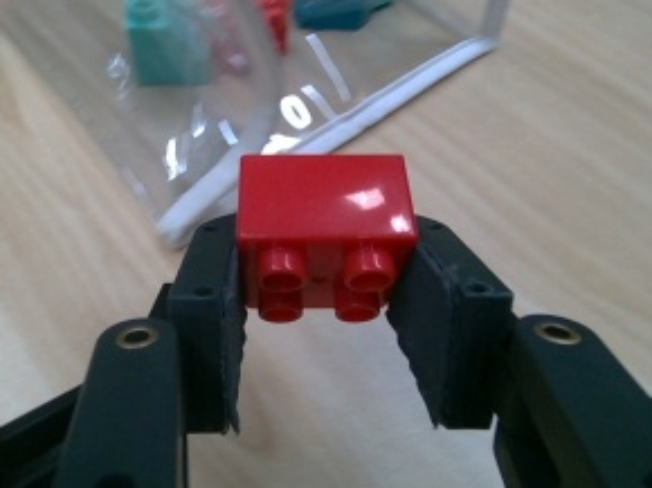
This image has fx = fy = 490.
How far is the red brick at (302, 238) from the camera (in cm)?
8.2
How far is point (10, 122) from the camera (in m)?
0.19
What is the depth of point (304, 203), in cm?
8.3
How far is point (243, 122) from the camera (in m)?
0.21
